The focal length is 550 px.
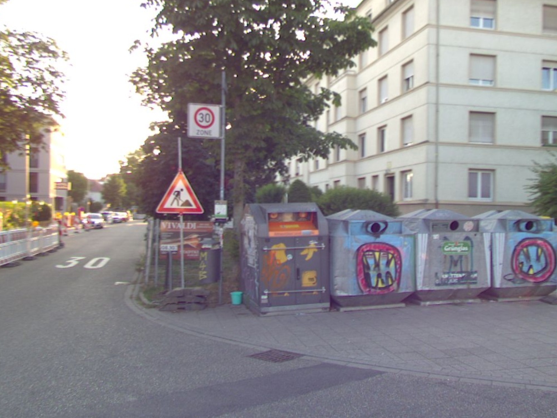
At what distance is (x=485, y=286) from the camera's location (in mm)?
9741

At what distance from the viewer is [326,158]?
11.8m

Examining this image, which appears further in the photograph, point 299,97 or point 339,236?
point 299,97

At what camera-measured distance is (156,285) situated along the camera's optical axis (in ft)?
42.7

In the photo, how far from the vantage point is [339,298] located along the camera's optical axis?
8.97 m

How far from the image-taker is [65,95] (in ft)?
64.5

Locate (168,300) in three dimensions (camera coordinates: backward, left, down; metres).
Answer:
(-10.87, 2.15, 1.74)

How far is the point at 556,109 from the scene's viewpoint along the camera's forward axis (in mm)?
30348

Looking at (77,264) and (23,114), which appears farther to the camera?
(77,264)

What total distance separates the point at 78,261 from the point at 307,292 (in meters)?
14.3

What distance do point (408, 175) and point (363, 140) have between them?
7919mm

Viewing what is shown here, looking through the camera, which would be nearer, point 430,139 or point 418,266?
point 418,266

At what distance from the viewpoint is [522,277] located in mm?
9886

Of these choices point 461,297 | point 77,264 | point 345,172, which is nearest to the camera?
point 461,297

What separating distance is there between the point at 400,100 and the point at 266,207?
79.6ft

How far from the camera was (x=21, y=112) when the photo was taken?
18.4 metres

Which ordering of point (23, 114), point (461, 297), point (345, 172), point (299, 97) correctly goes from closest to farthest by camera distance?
point (461, 297) < point (299, 97) < point (23, 114) < point (345, 172)

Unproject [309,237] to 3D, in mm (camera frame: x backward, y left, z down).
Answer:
(-9067, -523, 462)

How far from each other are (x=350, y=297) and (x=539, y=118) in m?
25.5

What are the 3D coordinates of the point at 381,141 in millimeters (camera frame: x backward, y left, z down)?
(-35458, -6639, -4212)

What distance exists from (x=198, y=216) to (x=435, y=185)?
831 inches

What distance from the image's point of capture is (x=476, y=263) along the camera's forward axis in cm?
969

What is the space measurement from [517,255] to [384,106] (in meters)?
25.3
